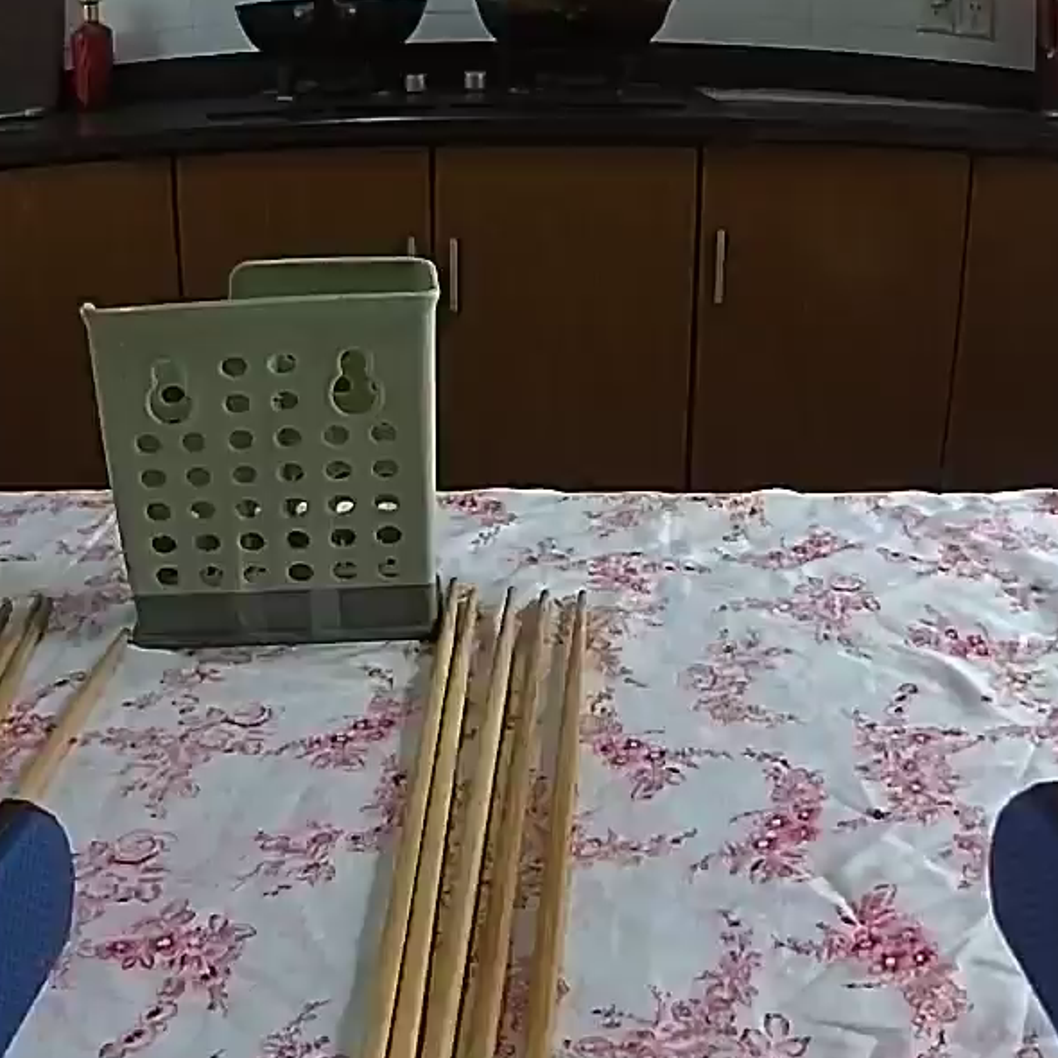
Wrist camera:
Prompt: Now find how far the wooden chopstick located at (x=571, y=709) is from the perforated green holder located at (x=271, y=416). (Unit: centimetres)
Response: 15.4 centimetres

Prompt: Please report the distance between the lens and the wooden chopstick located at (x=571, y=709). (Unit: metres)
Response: 0.395 metres

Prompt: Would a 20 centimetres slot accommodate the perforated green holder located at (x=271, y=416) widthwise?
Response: yes

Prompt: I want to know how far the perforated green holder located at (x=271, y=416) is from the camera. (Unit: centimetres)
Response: 40.6 centimetres

